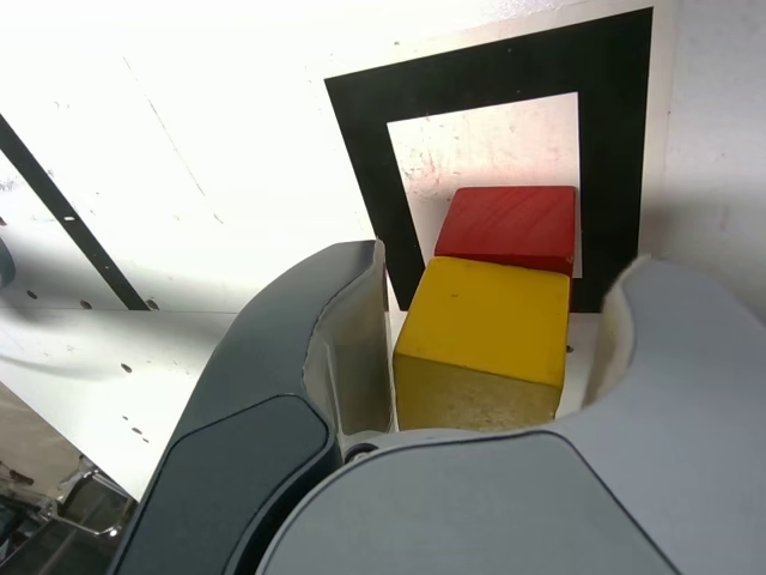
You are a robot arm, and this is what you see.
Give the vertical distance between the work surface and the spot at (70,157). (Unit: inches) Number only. 0
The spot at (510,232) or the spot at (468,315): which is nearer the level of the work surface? spot at (510,232)
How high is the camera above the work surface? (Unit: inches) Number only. 6
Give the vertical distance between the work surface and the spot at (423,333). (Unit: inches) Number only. 3
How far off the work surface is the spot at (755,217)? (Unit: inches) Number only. 0
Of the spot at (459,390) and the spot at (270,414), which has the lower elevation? spot at (459,390)
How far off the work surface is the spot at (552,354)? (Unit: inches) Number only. 3
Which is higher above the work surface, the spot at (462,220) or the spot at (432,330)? spot at (432,330)
